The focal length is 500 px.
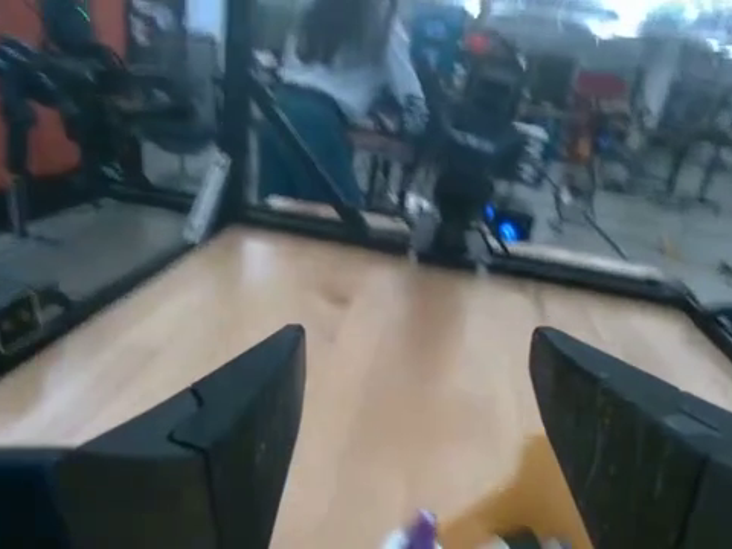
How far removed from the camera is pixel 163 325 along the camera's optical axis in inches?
19.69

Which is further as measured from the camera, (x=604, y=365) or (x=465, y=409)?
(x=465, y=409)

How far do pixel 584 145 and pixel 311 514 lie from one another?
15.602ft

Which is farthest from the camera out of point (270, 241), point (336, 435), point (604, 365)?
point (270, 241)

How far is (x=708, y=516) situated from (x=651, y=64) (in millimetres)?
5111

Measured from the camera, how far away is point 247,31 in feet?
2.317

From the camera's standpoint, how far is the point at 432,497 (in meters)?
0.345

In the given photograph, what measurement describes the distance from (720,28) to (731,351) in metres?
4.778

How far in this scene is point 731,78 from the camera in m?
4.140

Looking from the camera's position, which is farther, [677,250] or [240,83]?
[677,250]

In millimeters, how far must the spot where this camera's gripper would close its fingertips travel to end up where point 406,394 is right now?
356

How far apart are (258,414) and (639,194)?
5.210 meters

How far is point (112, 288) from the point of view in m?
0.549

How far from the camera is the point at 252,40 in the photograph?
0.712m

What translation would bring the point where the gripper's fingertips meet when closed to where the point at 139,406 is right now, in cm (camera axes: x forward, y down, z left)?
(27.5, 8.4, 18.8)

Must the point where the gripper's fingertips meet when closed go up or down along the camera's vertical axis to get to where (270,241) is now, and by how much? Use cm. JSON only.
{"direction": "up", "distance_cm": 6.9}

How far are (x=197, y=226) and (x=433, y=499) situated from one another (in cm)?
54.1

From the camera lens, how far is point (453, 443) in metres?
0.401

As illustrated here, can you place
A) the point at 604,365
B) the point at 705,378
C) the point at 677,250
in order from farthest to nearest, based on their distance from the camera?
1. the point at 677,250
2. the point at 705,378
3. the point at 604,365

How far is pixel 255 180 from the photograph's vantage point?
32.22 inches

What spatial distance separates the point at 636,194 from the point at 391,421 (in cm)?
490.0

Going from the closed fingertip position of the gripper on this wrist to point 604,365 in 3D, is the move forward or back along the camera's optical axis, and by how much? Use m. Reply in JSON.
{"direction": "back", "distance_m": 0.024}

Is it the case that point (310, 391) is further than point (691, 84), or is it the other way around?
point (691, 84)

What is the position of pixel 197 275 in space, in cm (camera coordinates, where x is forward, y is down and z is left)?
(62.1, 0.1, 21.0)

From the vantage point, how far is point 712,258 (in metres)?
3.753

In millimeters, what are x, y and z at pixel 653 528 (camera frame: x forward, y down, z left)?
(68, 36, -40)

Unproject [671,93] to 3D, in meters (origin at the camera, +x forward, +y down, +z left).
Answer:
(4.229, -1.581, -2.677)
